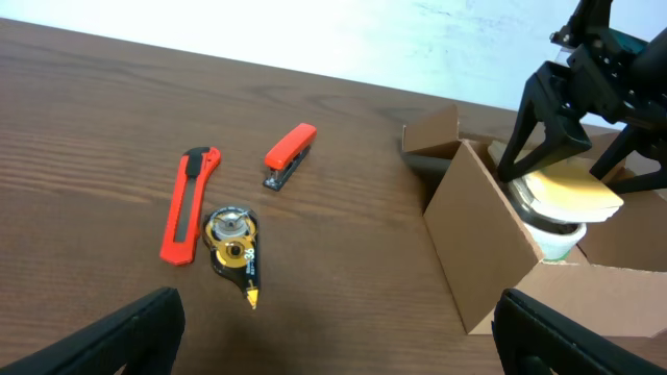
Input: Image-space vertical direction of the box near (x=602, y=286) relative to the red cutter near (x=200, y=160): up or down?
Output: down
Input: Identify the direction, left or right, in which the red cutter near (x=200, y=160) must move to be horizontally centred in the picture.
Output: right
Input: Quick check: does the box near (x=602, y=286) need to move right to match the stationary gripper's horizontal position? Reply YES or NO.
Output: NO
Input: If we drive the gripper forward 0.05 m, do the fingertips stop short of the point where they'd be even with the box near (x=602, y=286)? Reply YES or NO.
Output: YES
